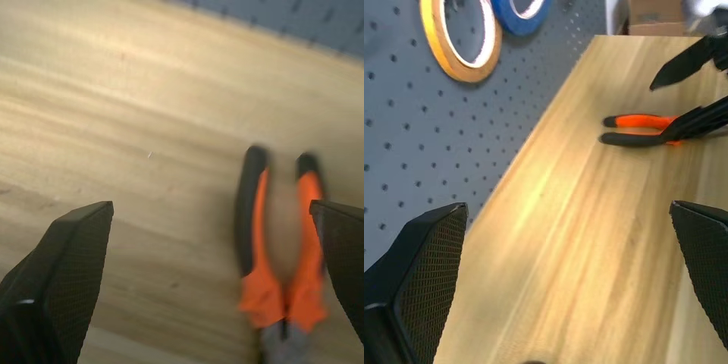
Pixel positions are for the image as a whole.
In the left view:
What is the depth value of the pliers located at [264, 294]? Around 14.1 centimetres.
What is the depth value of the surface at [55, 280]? Around 6.1 centimetres.
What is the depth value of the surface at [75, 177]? Around 15.9 centimetres.
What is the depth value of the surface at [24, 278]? Around 6.0 centimetres.
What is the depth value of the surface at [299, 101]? Around 18.5 centimetres.
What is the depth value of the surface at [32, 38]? Around 17.8 centimetres.
